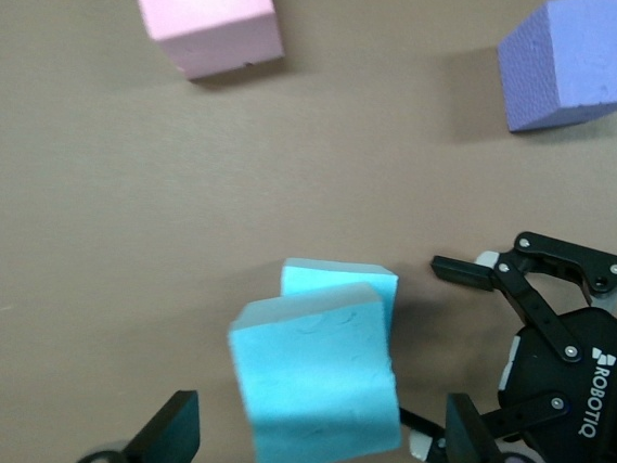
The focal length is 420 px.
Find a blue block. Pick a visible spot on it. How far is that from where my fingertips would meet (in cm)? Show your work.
Where the fingertips would meet: at (324, 402), depth ~ 16.4 cm
Blue block: at (317, 380), depth ~ 16.0 cm
Ahead = object depth - fingertip depth = 16.0 - 16.4 = -0.4 cm
Right of the fingertips ~ -0.2 cm
Down from the fingertips ~ -1.0 cm
Distance = sqrt(ahead**2 + right**2 + down**2) = sqrt((-0.4)**2 + (-0.2)**2 + (-1.0)**2) = 1.1 cm
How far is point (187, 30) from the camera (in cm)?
20.5
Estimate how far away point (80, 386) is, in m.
0.27
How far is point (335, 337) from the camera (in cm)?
15.9
